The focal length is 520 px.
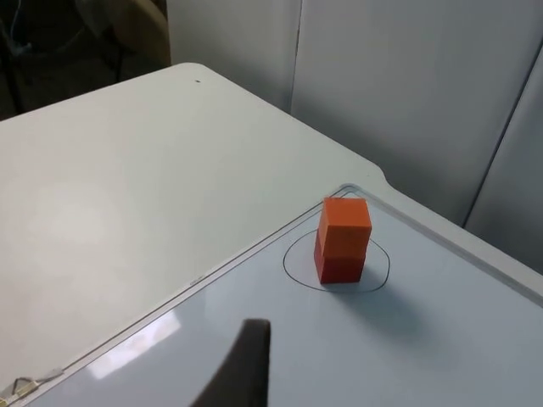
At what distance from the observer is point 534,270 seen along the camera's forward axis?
2.263 feet

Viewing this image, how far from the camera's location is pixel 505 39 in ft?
2.12

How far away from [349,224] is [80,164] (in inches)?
17.55

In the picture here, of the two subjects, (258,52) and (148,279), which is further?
(258,52)

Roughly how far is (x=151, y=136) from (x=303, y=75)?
0.973 ft

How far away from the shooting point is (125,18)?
6.597 feet

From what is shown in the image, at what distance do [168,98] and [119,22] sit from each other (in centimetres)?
128.9

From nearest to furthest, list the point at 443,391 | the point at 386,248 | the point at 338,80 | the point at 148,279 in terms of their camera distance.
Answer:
1. the point at 443,391
2. the point at 148,279
3. the point at 386,248
4. the point at 338,80

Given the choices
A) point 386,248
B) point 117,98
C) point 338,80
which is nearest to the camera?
point 386,248

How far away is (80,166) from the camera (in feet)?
2.56

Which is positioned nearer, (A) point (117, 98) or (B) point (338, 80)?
(B) point (338, 80)

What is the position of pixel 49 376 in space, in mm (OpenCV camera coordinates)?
(-218, 157, 514)

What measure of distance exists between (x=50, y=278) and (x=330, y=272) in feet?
1.08

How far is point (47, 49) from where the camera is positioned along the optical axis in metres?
2.90

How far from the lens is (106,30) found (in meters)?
2.11

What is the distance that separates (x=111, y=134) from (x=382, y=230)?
0.47 metres

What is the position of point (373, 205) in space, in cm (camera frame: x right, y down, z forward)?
(15.1, -1.9, 75.8)

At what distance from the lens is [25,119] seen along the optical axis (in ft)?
2.86

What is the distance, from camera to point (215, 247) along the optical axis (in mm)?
671

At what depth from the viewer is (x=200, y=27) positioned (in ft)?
3.61

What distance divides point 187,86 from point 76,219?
417mm

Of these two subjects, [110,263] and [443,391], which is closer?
[443,391]

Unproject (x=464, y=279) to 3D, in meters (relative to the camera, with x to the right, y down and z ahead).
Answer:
(0.243, 0.077, 0.653)
